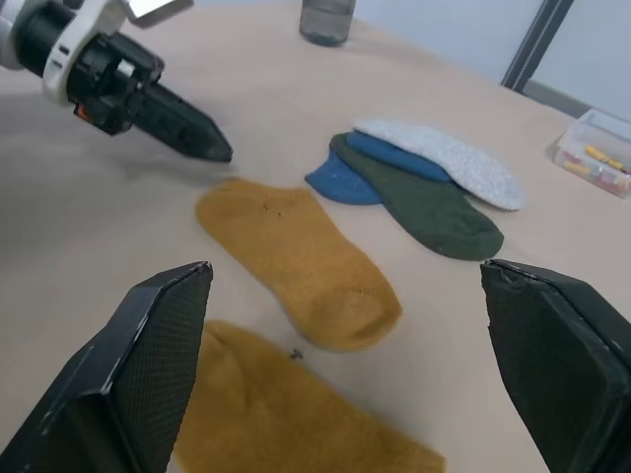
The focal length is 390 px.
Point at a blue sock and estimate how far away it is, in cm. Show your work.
Pixel: (380, 150)
Edges: (347, 137), (450, 177)
Apparent span = sqrt((450 - 347)**2 + (177 - 137)**2) = 110 px
Real span ~ 10.1 cm
Distance = focal length * real span / apparent span = 390 * 10.1 / 110 = 35.8 cm
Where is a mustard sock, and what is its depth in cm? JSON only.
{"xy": [261, 416], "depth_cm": 18.3}
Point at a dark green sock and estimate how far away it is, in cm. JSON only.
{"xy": [432, 211], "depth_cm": 32.7}
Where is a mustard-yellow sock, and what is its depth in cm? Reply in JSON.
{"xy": [338, 298], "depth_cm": 25.0}
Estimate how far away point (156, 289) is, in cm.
7.5
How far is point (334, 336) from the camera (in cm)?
23.0
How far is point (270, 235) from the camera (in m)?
0.280
